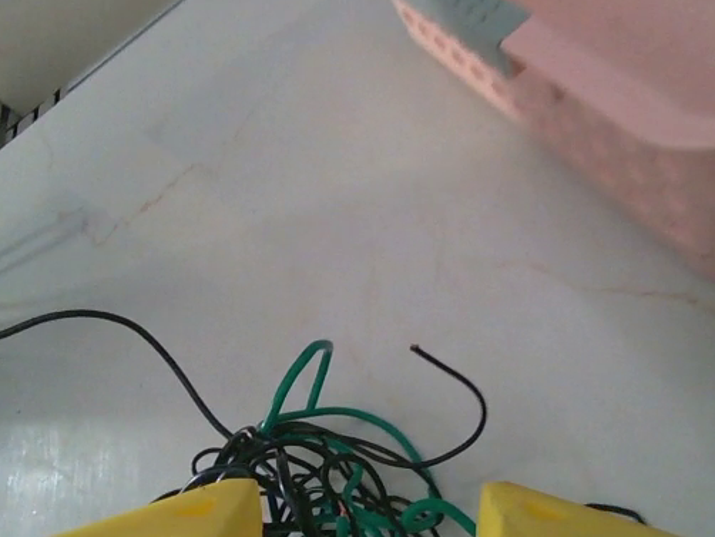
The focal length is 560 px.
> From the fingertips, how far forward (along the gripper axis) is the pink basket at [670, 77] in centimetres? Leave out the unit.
15.0
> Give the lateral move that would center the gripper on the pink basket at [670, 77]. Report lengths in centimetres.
right: 10.9
